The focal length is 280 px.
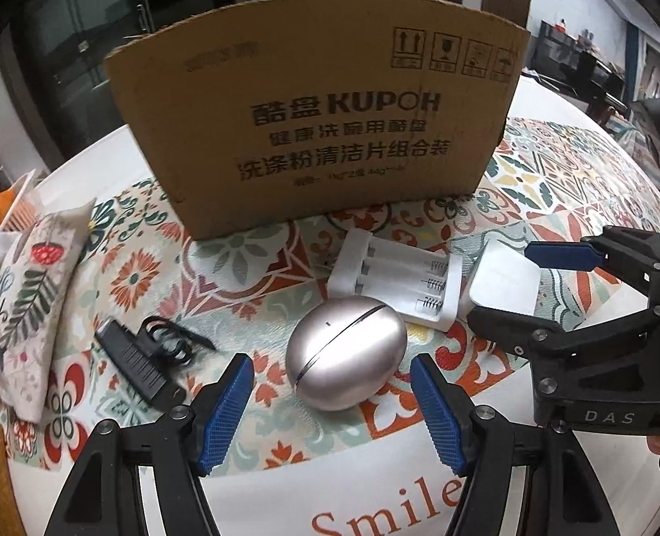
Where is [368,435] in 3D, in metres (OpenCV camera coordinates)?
(0.019, 0.084, 0.120)

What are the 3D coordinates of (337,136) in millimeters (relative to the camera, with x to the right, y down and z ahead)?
(4, -73, 142)

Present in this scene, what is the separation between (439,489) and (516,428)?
0.238ft

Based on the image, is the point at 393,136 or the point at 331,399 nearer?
the point at 331,399

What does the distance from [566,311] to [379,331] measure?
0.153 meters

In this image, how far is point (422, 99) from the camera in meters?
0.127

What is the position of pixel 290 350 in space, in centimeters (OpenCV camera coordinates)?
(-1.8, 3.8, 12.5)

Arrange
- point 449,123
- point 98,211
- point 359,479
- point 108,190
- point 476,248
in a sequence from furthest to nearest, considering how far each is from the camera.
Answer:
point 108,190 > point 98,211 > point 476,248 > point 449,123 > point 359,479

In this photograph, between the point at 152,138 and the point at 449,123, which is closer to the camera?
the point at 152,138

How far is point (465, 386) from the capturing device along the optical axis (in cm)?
12.9

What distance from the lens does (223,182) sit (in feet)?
0.496

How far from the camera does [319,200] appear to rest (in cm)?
18.4

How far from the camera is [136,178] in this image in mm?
260

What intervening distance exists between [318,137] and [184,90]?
2.98 inches

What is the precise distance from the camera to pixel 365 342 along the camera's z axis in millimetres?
121

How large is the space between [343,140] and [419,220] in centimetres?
8.5

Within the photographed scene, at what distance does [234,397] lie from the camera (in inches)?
3.55

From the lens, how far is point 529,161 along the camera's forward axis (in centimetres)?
24.8

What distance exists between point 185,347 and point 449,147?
205mm

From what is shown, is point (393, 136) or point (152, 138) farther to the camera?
point (393, 136)

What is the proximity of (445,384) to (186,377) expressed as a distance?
0.138 meters

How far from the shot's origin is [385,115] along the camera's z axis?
0.440ft

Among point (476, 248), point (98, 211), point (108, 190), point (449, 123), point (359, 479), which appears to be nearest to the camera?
point (359, 479)
